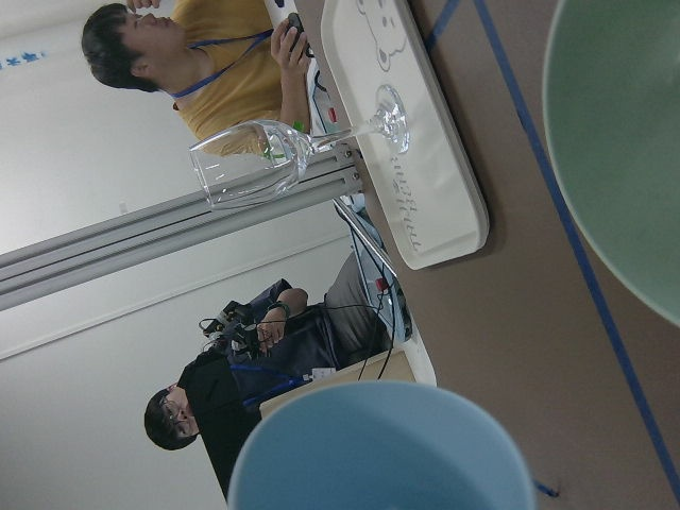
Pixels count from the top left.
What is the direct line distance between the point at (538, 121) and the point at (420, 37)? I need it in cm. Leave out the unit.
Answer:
13.8
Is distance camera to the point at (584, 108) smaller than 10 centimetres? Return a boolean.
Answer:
False
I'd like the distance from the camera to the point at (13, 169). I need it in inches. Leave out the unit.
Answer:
96.5
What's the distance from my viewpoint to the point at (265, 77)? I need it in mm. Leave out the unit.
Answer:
1461
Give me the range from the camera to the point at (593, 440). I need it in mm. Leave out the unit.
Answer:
351
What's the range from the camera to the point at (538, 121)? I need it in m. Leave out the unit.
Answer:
0.285
